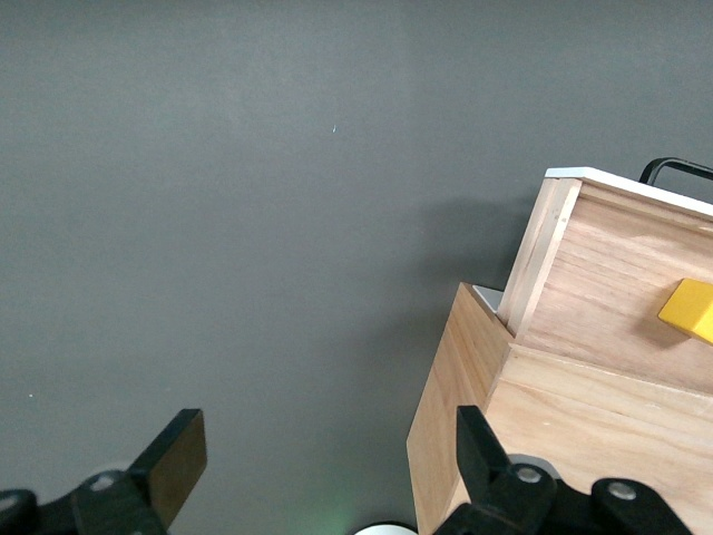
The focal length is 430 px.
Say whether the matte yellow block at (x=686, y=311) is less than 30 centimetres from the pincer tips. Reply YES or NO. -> NO
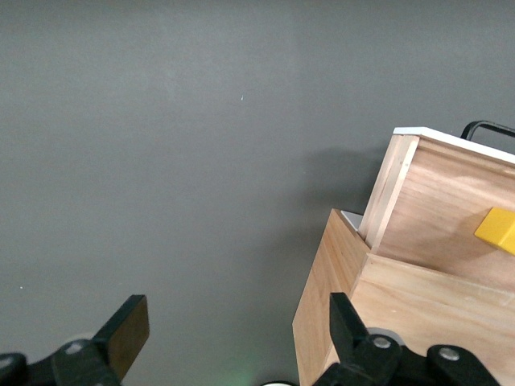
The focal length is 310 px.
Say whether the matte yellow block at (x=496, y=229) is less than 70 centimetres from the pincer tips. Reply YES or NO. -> YES
